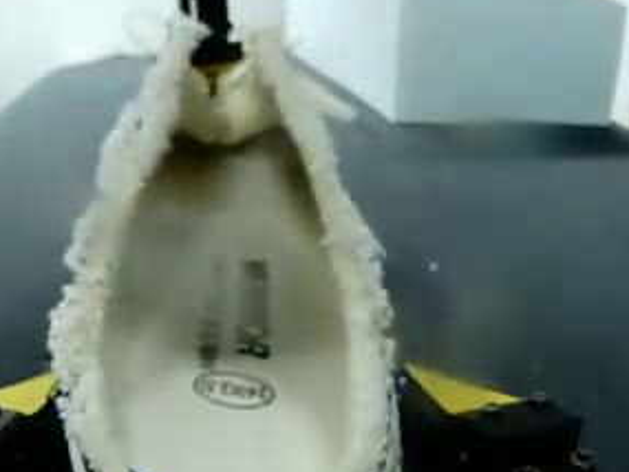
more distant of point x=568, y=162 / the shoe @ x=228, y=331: point x=568, y=162
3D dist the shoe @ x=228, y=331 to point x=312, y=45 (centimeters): 51.5
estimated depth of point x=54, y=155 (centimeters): 28.2
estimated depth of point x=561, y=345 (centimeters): 15.6
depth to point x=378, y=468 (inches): 3.1
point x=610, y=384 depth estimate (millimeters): 138
